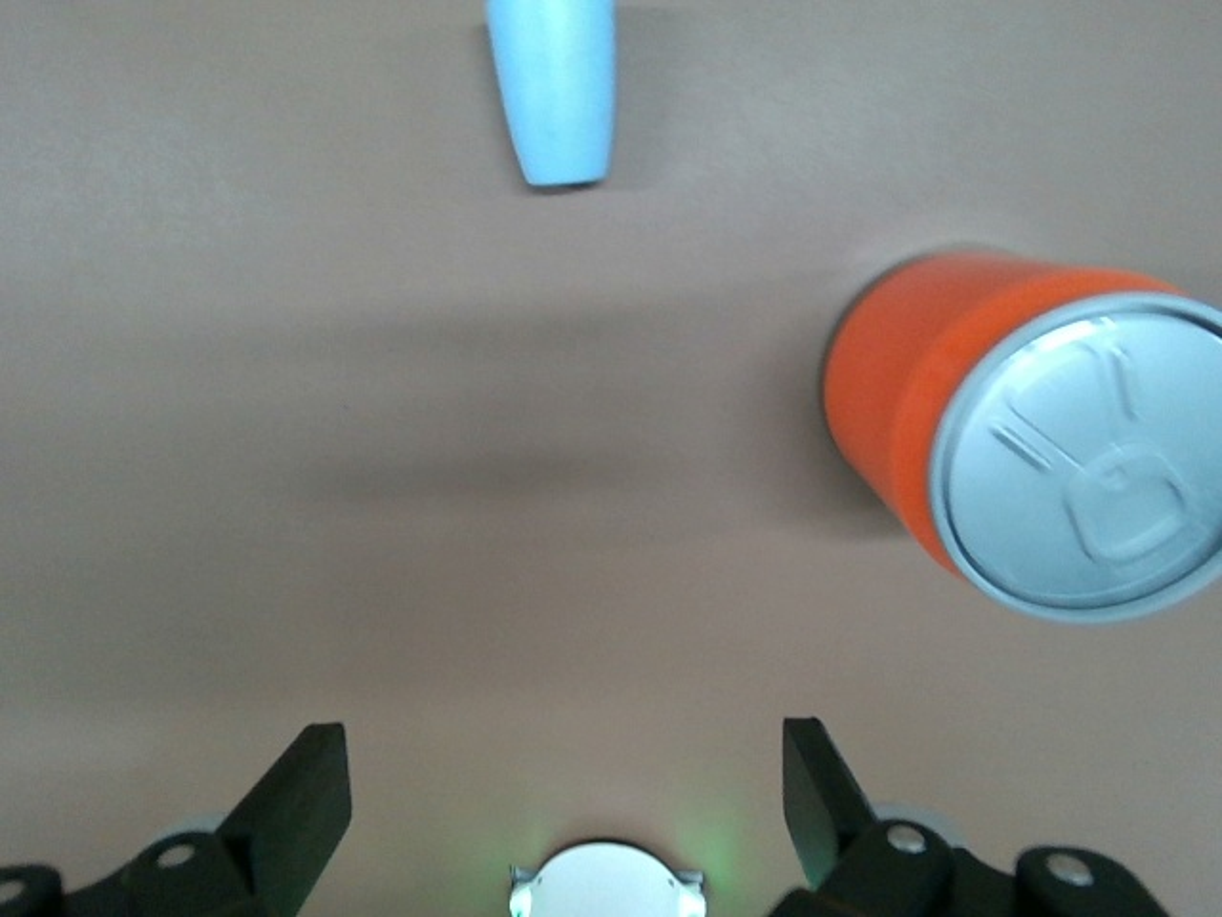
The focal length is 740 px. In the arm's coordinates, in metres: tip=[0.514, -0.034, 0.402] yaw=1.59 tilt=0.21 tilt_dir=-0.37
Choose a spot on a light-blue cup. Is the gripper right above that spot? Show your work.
Light-blue cup: pixel (554, 46)
Spot straight below the gripper: (639, 373)
Gap right in the image ≈ -0.045 m
Gap up in the image ≈ 0.205 m
Image right, in the arm's axes = (cos(yaw), sin(yaw)) = (cos(1.59), sin(1.59)) = (-0.019, 1.000)
Image up, in the arm's axes = (-sin(yaw), cos(yaw)) = (-1.000, -0.019)
Move = gap right * image right + gap up * image up = -0.045 * (-0.019, 1.000) + 0.205 * (-1.000, -0.019) = (-0.204, -0.049) m
Target = tip + move = (0.514, -0.034) + (-0.204, -0.049) = (0.310, -0.083) m
Length of the move = sqrt((-0.204)^2 + (-0.049)^2) = 0.210 m
Lined up (within 0.02 m)? 0.210 >= 0.02, so no
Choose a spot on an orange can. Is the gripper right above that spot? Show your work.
Orange can: pixel (1028, 405)
Spot straight below the gripper: (639, 373)
Gap right in the image ≈ 0.191 m
Gap up in the image ≈ 0.024 m (measured in the arm's xy plane; from this camera angle, the point appears below the landing spot)
Image right, in the arm's axes = (cos(yaw), sin(yaw)) = (cos(1.59), sin(1.59)) = (-0.019, 1.000)
Image up, in the arm's axes = (-sin(yaw), cos(yaw)) = (-1.000, -0.019)
Move = gap right * image right + gap up * image up = 0.191 * (-0.019, 1.000) + 0.024 * (-1.000, -0.019) = (-0.028, 0.191) m
Target = tip + move = (0.514, -0.034) + (-0.028, 0.191) = (0.486, 0.157) m
Length of the move = sqrt((-0.028)^2 + 0.191^2) = 0.193 m
Lined up (within 0.02 m)? 0.193 >= 0.02, so no
